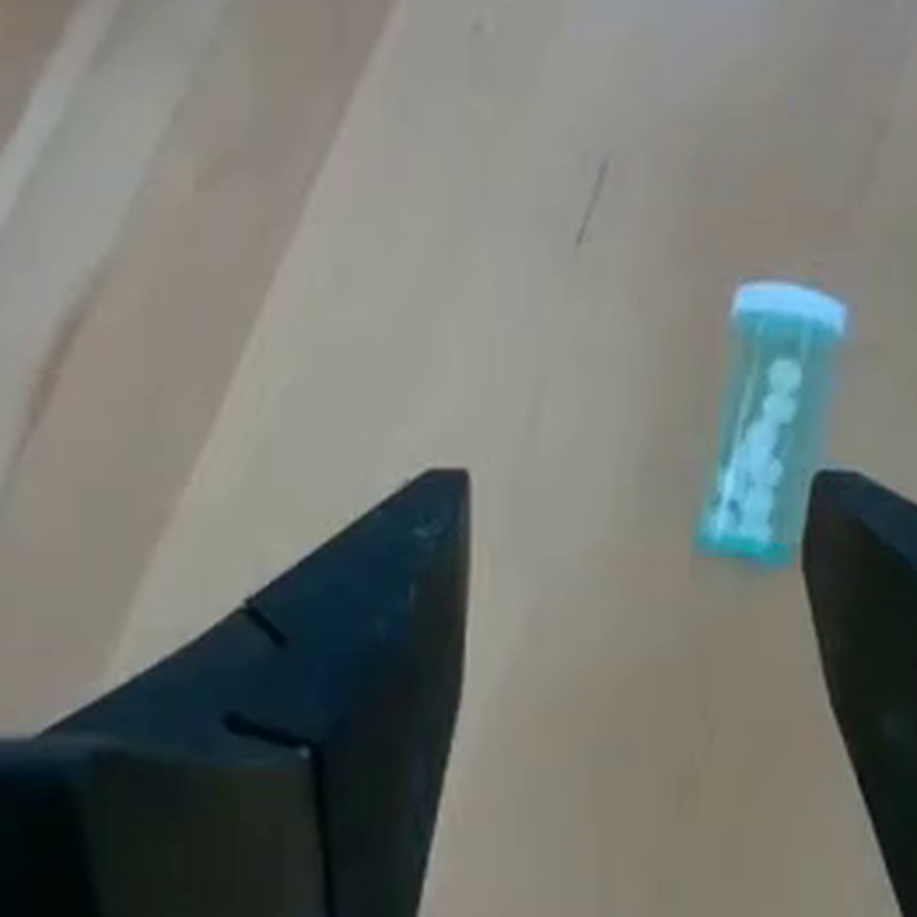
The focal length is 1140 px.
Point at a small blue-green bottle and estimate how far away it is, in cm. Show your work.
Location: (789, 320)
Opposite edges: (751, 557), (794, 284)
Apparent size = √((794 − 751)² + (557 − 284)²) = 276 px
Real size ≈ 6.7 cm
Distance from the camera = focal length × real size ÷ apparent size = 1140 × 6.7 ÷ 276 = 27.7 cm
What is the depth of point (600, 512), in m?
0.276
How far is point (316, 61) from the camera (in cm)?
32.4
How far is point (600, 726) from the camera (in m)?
0.262
